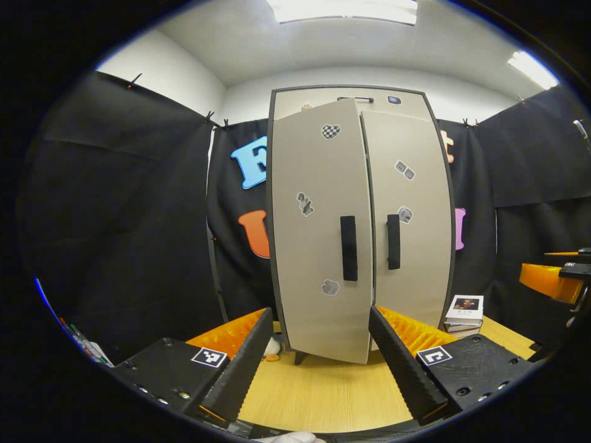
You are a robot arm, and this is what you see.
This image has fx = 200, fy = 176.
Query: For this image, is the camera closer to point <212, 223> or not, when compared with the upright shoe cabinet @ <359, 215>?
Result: No
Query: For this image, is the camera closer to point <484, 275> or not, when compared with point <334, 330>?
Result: No
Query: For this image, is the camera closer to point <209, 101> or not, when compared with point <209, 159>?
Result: No
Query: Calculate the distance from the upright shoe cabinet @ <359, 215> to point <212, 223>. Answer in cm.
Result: 93.6
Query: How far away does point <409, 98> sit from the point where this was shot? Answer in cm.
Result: 45.6
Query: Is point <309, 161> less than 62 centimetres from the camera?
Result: Yes
